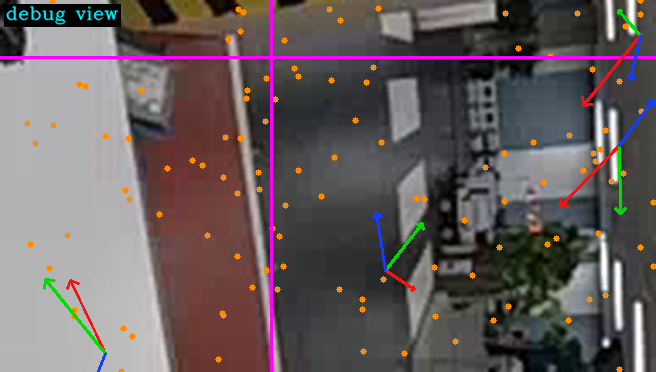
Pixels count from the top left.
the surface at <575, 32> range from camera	10.79 metres.
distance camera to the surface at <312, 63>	4.29 metres.
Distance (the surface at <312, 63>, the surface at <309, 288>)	1.32 metres.
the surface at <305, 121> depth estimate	4.03 metres.
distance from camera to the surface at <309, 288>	3.81 metres.
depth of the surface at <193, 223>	2.58 metres.
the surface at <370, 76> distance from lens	5.93 metres.
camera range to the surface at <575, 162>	10.94 metres.
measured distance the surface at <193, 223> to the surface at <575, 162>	9.32 metres.
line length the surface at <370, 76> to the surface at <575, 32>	5.97 metres.
